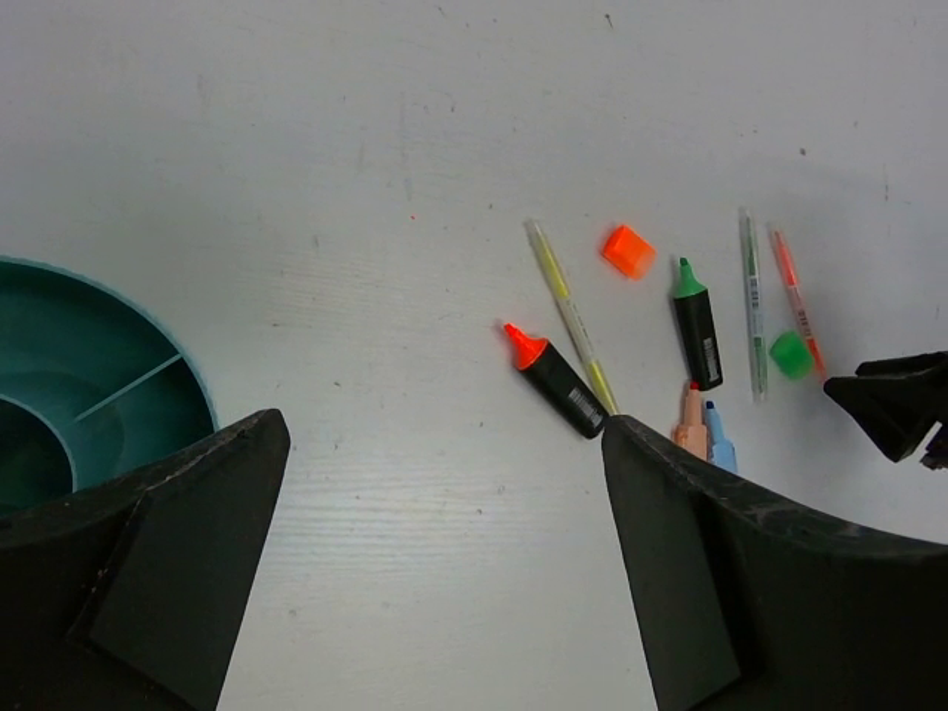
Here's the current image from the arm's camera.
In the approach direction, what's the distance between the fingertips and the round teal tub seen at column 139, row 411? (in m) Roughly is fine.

0.06 meters

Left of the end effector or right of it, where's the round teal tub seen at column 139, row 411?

Left

